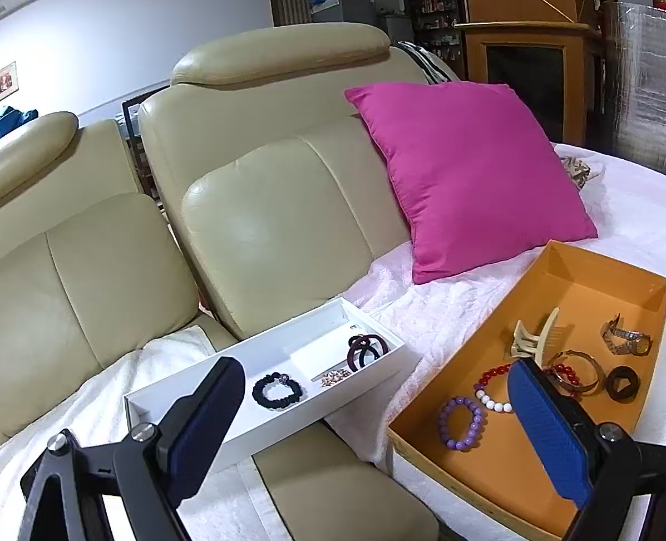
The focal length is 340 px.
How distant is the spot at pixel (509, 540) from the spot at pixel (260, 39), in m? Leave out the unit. 0.842
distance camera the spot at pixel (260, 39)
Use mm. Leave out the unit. 545
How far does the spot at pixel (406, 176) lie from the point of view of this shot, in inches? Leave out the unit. 19.6
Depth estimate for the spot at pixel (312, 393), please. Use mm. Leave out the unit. 380
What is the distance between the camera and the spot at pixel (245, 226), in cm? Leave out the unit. 50.6
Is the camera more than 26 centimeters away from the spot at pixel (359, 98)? yes
